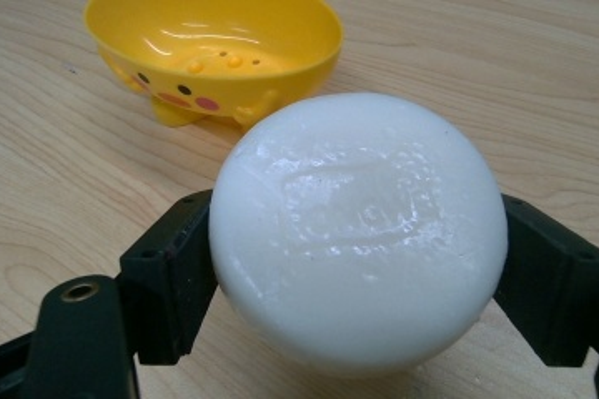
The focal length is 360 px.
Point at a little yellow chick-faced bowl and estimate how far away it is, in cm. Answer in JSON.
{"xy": [215, 50], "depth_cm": 19.7}
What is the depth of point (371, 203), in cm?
7.1
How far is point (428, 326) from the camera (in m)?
0.065
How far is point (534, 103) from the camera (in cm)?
19.8
